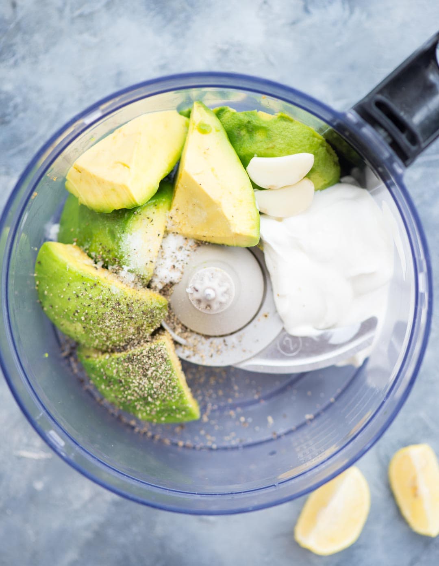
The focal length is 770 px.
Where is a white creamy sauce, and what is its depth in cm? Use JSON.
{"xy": [329, 261], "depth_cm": 37.0}
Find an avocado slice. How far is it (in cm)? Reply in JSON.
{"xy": [212, 187], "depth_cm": 34.2}
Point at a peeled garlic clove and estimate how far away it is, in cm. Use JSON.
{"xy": [279, 170], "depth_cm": 35.4}
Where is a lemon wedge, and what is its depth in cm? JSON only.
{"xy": [335, 514], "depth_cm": 43.0}
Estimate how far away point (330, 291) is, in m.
0.37
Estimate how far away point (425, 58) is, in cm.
33.2
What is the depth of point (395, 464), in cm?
42.7
